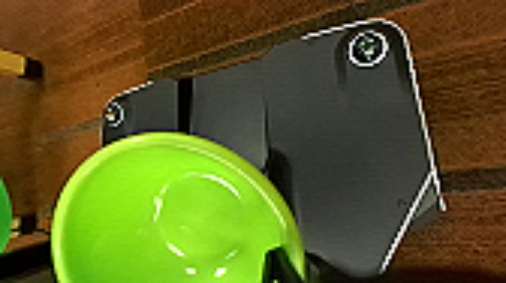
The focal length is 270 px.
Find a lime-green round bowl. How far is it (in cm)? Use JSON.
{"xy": [173, 215], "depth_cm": 16.6}
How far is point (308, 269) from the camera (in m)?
0.127
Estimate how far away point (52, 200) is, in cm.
113.3
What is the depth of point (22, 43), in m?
1.275
